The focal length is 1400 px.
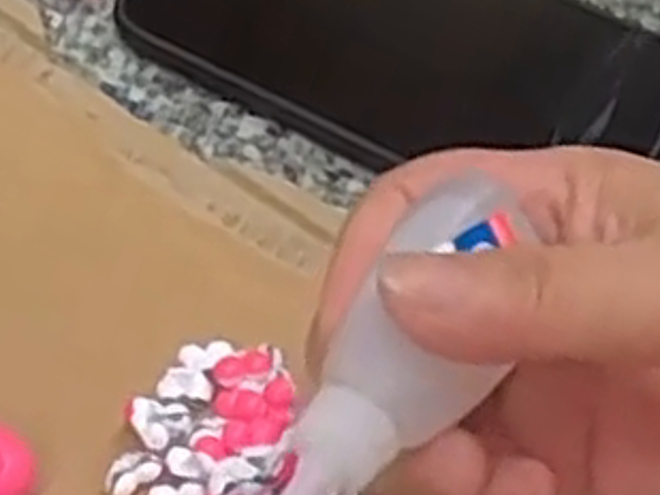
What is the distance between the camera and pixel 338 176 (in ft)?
1.328

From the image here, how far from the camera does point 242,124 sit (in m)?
0.414

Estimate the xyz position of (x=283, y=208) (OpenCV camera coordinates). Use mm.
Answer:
(-13, -11, 399)

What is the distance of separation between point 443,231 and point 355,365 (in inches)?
1.32

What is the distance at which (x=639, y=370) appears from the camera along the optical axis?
258 millimetres

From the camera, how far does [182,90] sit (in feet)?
1.380

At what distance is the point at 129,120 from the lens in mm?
414

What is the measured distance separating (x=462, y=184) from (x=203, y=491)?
0.111 meters

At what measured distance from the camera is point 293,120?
0.406 m

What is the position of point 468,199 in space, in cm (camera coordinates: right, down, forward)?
(2.6, -0.9, 26.7)

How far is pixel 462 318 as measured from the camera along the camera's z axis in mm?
240

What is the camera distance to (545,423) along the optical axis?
289 millimetres

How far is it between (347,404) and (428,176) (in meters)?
0.057

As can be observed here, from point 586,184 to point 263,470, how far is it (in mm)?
112

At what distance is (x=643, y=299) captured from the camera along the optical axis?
24.5 centimetres

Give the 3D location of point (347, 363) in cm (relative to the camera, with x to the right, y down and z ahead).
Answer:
(0.3, 2.0, 24.7)
